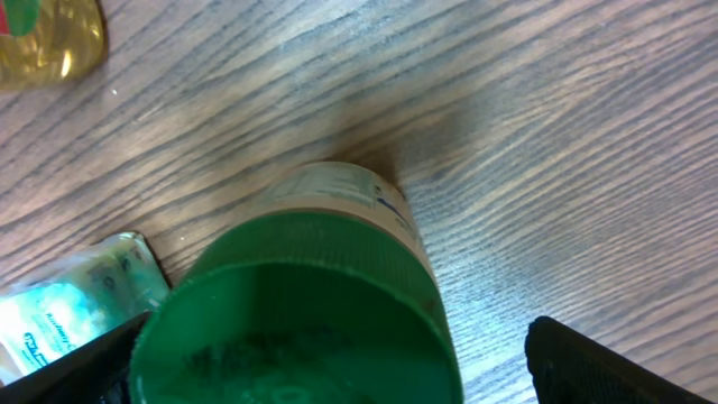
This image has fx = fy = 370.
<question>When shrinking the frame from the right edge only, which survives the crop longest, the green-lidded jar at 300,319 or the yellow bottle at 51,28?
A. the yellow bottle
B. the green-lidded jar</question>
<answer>A</answer>
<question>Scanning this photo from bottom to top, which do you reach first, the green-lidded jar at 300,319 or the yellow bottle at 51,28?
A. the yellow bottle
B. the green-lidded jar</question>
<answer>B</answer>
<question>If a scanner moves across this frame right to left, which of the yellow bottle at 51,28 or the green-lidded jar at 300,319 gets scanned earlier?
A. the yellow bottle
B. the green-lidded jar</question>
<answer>B</answer>
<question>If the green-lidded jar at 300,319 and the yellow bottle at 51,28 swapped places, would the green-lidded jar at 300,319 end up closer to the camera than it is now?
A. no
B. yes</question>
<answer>A</answer>
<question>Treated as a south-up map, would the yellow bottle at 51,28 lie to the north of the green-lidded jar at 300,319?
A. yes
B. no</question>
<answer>B</answer>
